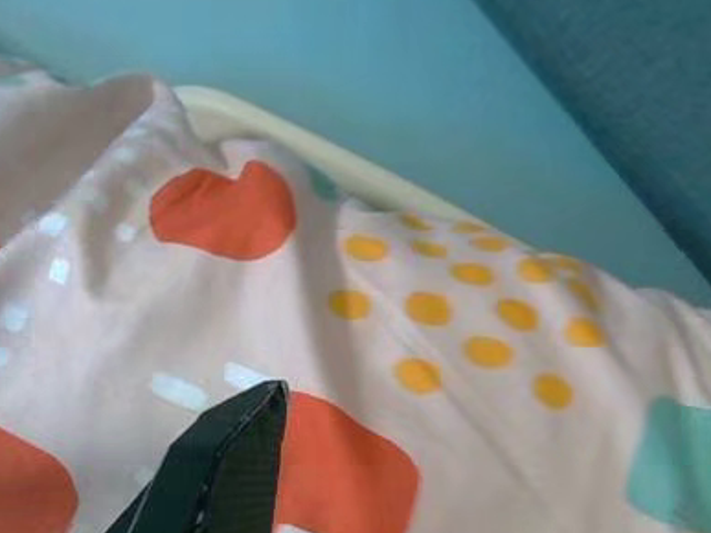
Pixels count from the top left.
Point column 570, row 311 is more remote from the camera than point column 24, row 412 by 0.044 meters.
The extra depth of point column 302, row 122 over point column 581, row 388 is 0.179 meters.
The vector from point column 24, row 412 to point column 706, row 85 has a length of 0.290 meters.
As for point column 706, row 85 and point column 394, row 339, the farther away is point column 706, row 85.
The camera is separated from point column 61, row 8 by 0.414 meters.
